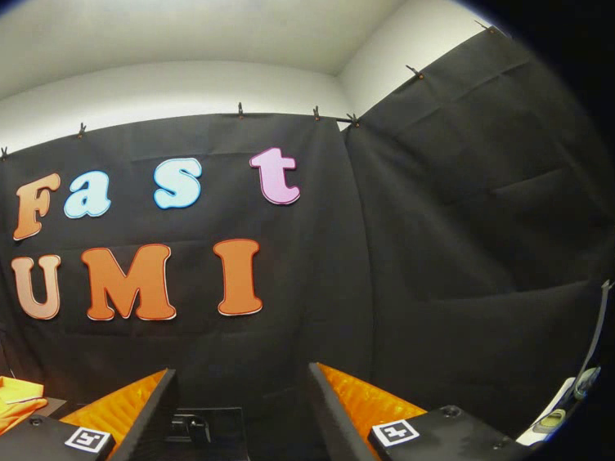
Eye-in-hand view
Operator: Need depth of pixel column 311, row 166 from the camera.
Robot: Depth: 117.0 centimetres.
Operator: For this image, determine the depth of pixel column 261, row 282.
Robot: It's 95.3 centimetres away.
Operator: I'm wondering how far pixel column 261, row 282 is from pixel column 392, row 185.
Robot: That's roughly 72.3 centimetres.
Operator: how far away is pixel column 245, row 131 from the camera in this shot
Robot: 112.6 centimetres, roughly.
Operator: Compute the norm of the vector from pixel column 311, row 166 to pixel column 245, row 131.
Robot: approx 35.3 centimetres
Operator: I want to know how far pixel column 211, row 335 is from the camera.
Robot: Pixel column 211, row 335 sits about 83.9 centimetres away.
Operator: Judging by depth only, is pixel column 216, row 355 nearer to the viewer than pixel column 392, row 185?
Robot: yes
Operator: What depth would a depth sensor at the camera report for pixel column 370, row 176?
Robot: Somewhere near 117.7 centimetres.
